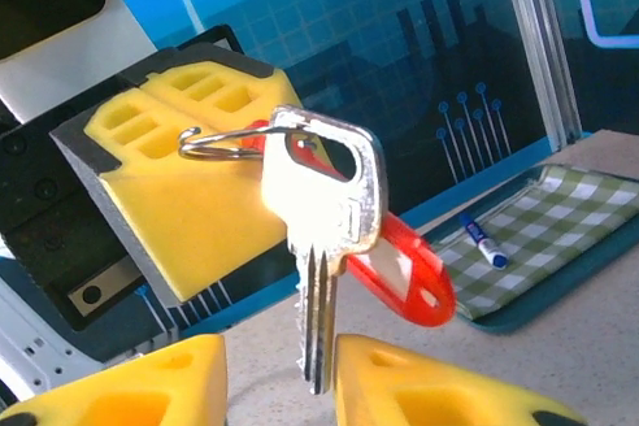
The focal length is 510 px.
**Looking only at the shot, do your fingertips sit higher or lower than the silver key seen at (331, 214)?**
Lower.

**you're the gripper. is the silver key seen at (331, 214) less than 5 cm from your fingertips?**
Yep.

